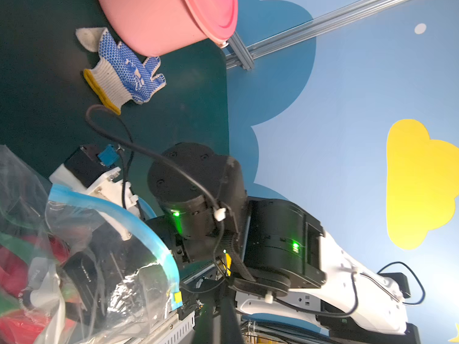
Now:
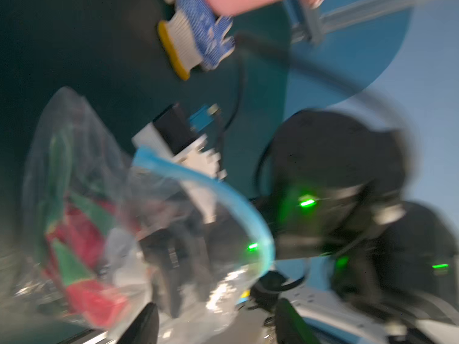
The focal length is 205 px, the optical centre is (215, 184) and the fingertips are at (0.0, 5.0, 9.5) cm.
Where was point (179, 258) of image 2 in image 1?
[89, 274]
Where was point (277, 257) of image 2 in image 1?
[184, 261]
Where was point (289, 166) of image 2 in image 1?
[158, 189]
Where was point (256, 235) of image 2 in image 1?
[148, 245]
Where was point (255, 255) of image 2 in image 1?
[152, 261]
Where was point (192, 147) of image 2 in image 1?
[102, 179]
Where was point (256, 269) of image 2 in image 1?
[156, 272]
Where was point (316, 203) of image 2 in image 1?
[182, 213]
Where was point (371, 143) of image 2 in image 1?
[212, 164]
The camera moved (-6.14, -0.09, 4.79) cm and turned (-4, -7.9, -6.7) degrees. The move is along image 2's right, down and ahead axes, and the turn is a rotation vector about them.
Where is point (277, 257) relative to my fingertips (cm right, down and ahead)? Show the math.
Match in image 1: (184, 261)
Lens distortion: small
With the camera's turn undone = (184, 261) rotated by (4, 7.9, 6.7) degrees = (205, 242)
Parallax in x = 205 - 277 = -72 px
Pixels from centre = 205 - 215 = -10 px
Depth = (focal length * move right - pixels from centre * move ahead) / parallax = (205 * (-6.14) - (-10) * 4.79) / (-72) = (-1258.7 - (-47.9)) / (-72) = -1210.8 / (-72) = 16.8 cm
Right of the camera ~ 5.0 cm
Down from the camera ~ 5.6 cm
Offset = (right, down, depth) - fingertips = (5.0, 5.6, 16.8) - (0.0, 5.0, 9.5) = (5.0, 0.6, 7.3) cm
Between the fingers? no
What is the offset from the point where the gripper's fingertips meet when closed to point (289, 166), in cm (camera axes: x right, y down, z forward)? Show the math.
Match in image 1: (158, 189)
Lens distortion: small
With the camera's turn undone = (158, 189) rotated by (4, 7.9, 6.7) degrees = (188, 170)
Parallax in x = 188 - 289 = -101 px
Pixels from centre = 188 - 215 = -27 px
Depth = (focal length * move right - pixels from centre * move ahead) / parallax = (205 * (-6.14) - (-27) * 4.79) / (-101) = (-1258.7 - (-129.33)) / (-101) = -1129.37 / (-101) = 11.2 cm
Right of the camera = (x - centre x) * depth / focal length = (289 - 215) * 11.2 / 205 = 4.0 cm
Down from the camera = (y - centre y) * depth / focal length = (166 - 184) * 11.2 / 205 = -1.0 cm
Offset = (right, down, depth) - fingertips = (4.0, -1.0, 11.2) - (0.0, 5.0, 9.5) = (4.0, -6.0, 1.7) cm
Between the fingers? no
